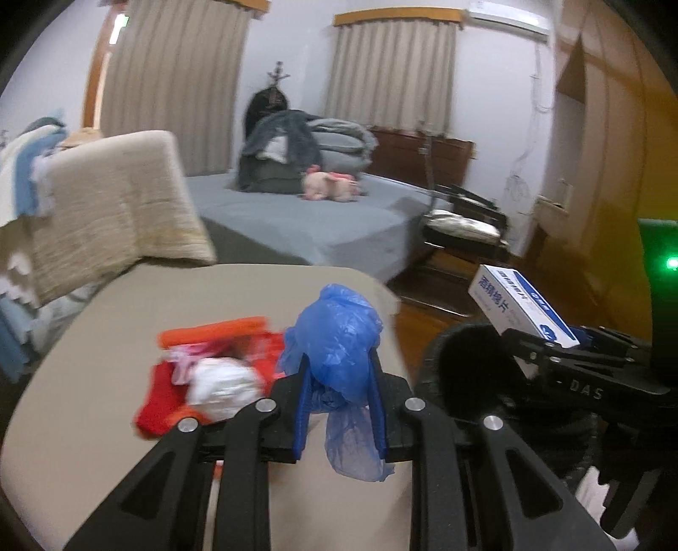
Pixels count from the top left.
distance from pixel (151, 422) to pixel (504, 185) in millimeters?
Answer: 2684 millimeters
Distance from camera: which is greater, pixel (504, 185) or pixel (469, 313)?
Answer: pixel (504, 185)
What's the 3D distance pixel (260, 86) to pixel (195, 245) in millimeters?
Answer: 2856 millimeters
